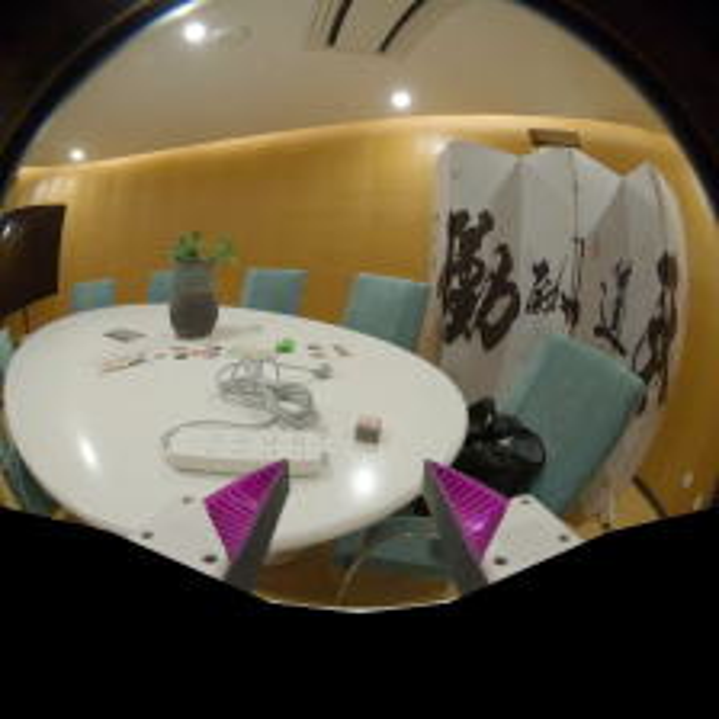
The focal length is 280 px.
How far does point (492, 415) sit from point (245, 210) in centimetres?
326.9

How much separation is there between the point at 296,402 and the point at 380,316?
104.3 cm

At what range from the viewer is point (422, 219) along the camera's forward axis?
94.59 inches

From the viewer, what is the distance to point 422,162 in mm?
2197

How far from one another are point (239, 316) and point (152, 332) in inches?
18.41

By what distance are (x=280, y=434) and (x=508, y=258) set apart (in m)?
1.495

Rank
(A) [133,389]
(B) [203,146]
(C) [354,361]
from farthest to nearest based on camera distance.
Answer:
(B) [203,146] → (C) [354,361] → (A) [133,389]

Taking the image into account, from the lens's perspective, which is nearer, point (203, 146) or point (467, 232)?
point (467, 232)

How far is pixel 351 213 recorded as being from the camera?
2601 mm

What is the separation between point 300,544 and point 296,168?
3.319 meters

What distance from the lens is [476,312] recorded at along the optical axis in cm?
146.3

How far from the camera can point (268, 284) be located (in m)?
1.833

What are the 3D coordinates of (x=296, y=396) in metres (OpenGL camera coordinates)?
(-0.114, -0.069, -0.498)

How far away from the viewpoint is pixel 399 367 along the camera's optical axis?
0.800 metres

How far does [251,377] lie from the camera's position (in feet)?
1.719

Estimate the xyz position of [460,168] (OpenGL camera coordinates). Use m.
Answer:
(0.534, 1.007, -1.165)

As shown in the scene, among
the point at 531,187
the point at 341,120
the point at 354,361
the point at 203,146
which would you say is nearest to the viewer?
the point at 354,361

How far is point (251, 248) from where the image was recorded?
2.933m

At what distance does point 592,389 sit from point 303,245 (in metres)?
2.928

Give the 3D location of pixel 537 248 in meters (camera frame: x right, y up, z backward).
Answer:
(0.934, 0.576, -1.175)

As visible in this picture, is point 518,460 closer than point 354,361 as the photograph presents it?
Yes

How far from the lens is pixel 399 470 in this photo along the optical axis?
1.272 feet

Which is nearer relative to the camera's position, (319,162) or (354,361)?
(354,361)
